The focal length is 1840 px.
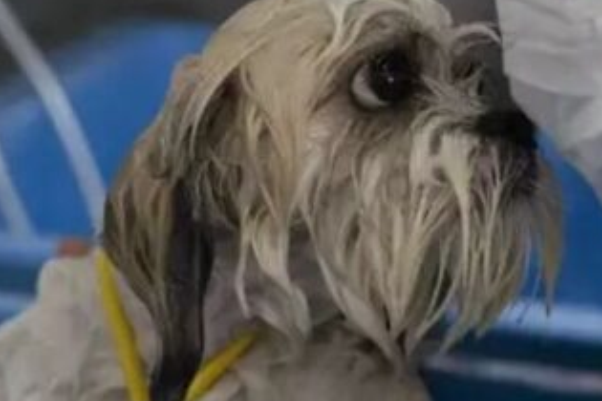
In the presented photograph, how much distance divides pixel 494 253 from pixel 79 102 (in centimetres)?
106

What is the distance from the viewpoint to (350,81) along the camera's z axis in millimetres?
890

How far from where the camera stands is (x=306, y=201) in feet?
2.89

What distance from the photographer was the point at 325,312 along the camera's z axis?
0.94m

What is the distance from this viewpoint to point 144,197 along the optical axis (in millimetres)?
879

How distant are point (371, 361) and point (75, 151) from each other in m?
0.88

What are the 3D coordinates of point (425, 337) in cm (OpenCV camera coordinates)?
(6, 7, 95)

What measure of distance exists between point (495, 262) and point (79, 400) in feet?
0.75

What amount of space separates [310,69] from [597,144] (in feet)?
0.46

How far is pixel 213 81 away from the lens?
0.87 meters

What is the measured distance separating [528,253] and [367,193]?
0.30ft

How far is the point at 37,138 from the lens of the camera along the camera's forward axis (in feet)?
5.81

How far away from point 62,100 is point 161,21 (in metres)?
0.44

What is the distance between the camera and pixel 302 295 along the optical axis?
0.92 meters

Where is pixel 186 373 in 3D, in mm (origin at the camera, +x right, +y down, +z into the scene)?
(-56, 85, 901)

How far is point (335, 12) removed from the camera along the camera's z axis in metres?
0.89

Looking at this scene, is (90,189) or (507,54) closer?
(507,54)

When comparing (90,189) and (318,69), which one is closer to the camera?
(318,69)

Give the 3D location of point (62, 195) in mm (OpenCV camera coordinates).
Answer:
(-232, -5, 1787)

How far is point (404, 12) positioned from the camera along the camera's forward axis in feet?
2.97
